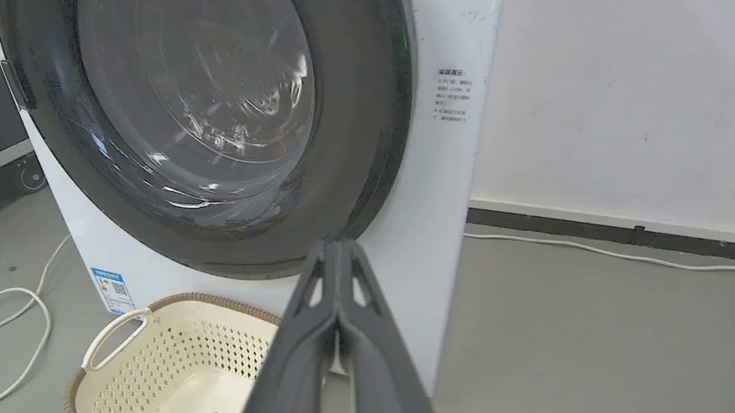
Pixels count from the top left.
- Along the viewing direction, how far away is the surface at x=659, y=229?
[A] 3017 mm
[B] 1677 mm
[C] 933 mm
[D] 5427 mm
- C
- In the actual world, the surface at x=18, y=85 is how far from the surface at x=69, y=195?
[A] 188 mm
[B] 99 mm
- A
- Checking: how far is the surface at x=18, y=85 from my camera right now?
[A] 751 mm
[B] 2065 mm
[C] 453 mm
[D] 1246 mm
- C
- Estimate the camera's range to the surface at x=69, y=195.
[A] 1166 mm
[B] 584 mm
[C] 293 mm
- B
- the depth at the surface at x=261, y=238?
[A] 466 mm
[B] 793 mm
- A
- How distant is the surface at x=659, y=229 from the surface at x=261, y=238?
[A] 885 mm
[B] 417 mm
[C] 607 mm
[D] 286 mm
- A
